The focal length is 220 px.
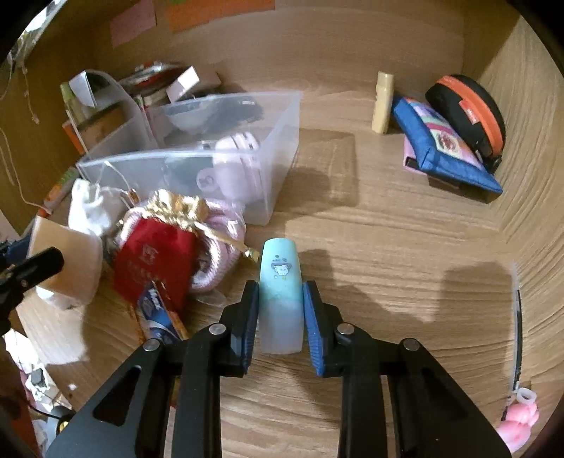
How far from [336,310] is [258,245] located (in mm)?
94

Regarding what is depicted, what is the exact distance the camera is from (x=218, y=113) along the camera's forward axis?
26.1cm

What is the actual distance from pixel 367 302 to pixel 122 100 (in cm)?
44.7

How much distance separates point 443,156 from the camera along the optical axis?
0.522 ft

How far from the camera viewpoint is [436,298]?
0.13 metres

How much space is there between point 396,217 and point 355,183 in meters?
0.06

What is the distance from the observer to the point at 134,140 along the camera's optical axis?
0.26m

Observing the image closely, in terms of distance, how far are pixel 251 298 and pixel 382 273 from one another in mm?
101

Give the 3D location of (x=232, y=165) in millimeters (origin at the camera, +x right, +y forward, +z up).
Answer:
(-31, 140, 46)

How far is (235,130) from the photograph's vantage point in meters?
0.28

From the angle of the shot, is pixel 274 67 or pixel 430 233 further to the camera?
pixel 274 67

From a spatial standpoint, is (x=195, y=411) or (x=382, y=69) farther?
(x=382, y=69)

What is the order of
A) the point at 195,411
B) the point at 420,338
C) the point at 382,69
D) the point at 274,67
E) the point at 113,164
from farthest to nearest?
1. the point at 274,67
2. the point at 382,69
3. the point at 113,164
4. the point at 420,338
5. the point at 195,411

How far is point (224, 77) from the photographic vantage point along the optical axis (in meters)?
0.32

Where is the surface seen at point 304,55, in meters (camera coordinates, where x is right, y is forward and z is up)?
(0.041, 0.263, 0.290)

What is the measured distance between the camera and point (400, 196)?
19.8 centimetres

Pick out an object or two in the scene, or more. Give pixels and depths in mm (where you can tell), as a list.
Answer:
- black-and-orange case (469, 113)
- blue pouch (444, 152): 160 mm
- cream tube (383, 102): 247 mm
- mint-green tube (281, 299): 111 mm

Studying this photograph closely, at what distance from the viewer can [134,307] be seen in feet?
0.45
